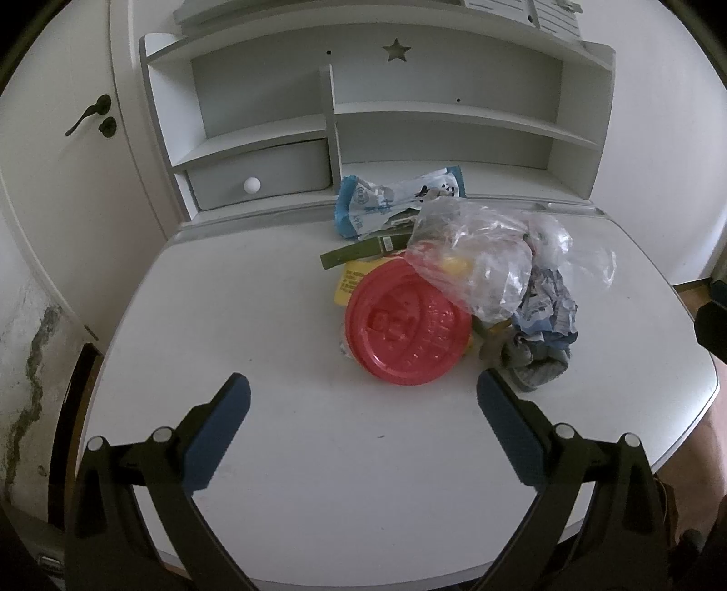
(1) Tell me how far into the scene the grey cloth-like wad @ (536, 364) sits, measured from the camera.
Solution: From where the picture was taken, the grey cloth-like wad @ (536, 364) is about 15.6 centimeters away.
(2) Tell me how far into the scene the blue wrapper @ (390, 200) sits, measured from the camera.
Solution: From where the picture was taken, the blue wrapper @ (390, 200) is about 27.0 centimeters away.
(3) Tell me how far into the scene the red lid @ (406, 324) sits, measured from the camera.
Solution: From where the picture was taken, the red lid @ (406, 324) is about 15.6 centimeters away.
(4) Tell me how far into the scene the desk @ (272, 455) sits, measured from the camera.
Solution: From where the picture was taken, the desk @ (272, 455) is about 14.6 centimeters away.
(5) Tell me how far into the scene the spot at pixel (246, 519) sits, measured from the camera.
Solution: From where the picture was taken, the spot at pixel (246, 519) is about 11.6 centimeters away.
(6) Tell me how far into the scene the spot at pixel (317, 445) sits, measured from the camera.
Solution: From where the picture was taken, the spot at pixel (317, 445) is about 15.1 centimeters away.
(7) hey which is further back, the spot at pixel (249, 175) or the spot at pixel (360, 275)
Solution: Of the spot at pixel (249, 175) and the spot at pixel (360, 275), the more remote from the camera is the spot at pixel (249, 175).
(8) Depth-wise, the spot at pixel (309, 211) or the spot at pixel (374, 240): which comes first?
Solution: Depth-wise, of the spot at pixel (309, 211) and the spot at pixel (374, 240), the nearer is the spot at pixel (374, 240).
